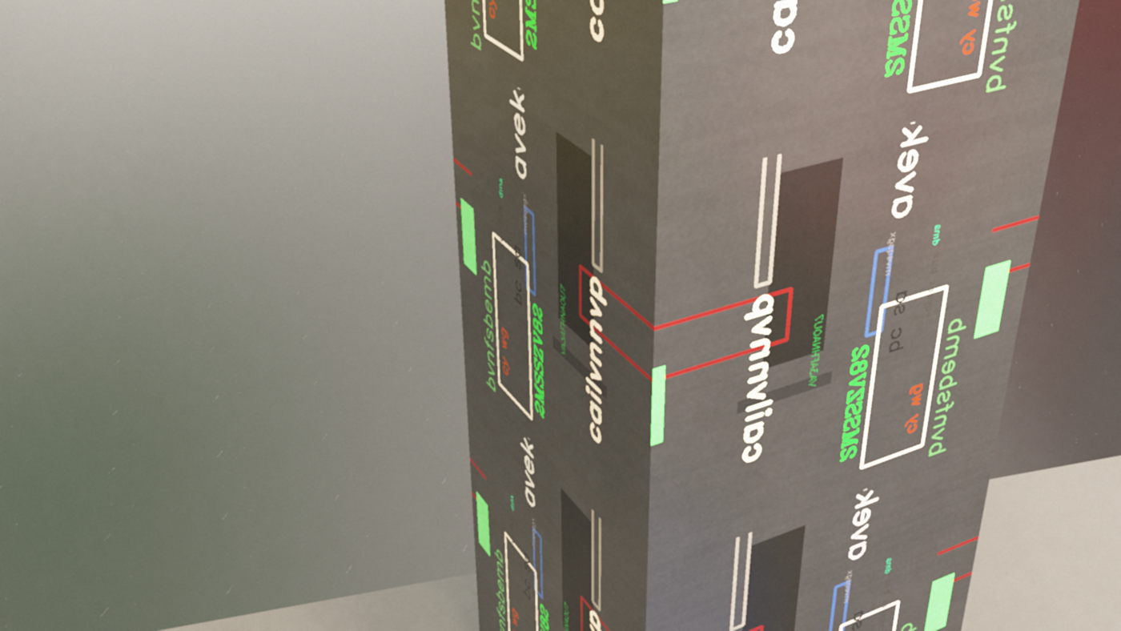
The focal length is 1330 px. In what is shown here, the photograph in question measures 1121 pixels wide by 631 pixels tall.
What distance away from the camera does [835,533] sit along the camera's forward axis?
0.746ft

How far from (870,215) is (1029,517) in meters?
0.179

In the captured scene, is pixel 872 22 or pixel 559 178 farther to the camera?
pixel 559 178

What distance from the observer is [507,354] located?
0.239m

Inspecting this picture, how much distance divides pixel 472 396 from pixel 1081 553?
0.556ft

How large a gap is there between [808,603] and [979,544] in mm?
121

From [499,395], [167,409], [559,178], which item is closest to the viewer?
[559,178]

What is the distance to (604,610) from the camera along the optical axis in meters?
0.228

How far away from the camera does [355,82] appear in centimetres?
328.0

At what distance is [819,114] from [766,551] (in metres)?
0.077

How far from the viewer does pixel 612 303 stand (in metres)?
0.196

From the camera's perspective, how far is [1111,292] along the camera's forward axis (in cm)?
231.6

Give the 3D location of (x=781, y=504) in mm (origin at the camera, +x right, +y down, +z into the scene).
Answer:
(36, 31, 217)

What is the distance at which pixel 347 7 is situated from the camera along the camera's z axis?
3.818m

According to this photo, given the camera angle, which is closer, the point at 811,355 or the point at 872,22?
the point at 872,22

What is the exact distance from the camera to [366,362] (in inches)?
84.37

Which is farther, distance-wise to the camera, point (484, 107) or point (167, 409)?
point (167, 409)

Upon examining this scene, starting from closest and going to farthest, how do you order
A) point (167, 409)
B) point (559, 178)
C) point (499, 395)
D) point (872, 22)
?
point (872, 22) → point (559, 178) → point (499, 395) → point (167, 409)

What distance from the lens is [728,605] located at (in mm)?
222

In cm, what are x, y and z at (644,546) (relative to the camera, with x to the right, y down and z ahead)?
(1.3, 3.6, 20.7)

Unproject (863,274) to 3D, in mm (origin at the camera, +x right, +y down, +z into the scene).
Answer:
(46, -6, 202)

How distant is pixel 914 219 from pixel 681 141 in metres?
0.048

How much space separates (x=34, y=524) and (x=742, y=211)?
1793 mm
